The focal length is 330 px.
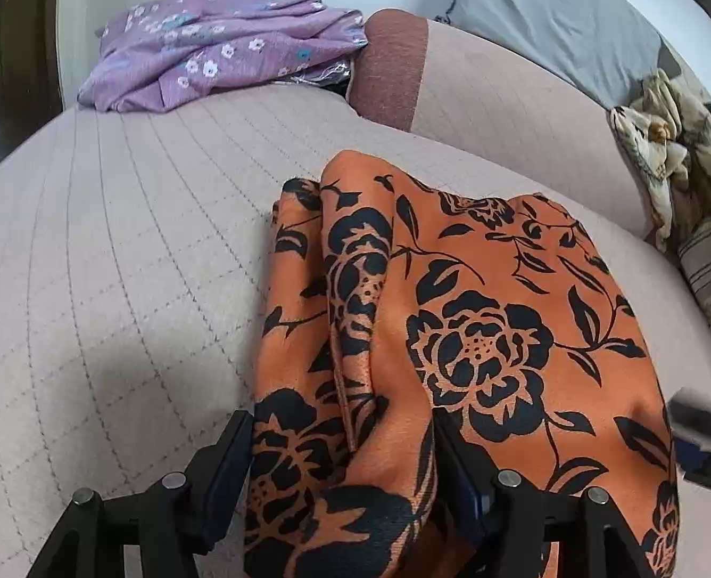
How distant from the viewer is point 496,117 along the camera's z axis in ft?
1.462

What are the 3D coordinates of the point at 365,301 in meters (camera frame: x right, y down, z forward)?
(0.004, 0.005, 0.117)

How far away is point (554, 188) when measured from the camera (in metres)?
0.498

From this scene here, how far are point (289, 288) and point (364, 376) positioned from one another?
0.189 feet

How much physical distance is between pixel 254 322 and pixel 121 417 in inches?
3.24

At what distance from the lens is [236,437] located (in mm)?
88

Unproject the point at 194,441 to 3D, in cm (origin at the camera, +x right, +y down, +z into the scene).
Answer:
(-6.7, 6.2, 11.4)

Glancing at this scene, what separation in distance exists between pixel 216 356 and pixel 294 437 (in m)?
0.064

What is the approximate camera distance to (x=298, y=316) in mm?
132

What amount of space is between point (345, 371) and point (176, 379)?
83mm

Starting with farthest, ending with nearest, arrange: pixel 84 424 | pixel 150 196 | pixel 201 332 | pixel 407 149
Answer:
pixel 407 149
pixel 150 196
pixel 201 332
pixel 84 424

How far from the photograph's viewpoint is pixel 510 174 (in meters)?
0.455

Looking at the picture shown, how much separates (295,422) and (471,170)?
0.404 metres

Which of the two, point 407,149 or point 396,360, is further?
point 407,149

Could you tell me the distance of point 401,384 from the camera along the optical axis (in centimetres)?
9.8

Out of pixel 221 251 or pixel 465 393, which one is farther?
pixel 221 251

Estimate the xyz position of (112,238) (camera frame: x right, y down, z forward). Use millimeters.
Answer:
(-164, -40, 178)

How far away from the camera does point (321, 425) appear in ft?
0.339

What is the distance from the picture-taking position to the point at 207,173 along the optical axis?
0.818 feet

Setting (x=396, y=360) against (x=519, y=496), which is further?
(x=396, y=360)

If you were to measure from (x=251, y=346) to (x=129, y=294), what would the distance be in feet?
0.265

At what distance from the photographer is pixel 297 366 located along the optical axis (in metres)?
0.119

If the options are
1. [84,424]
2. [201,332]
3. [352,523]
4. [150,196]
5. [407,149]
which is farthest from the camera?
[407,149]
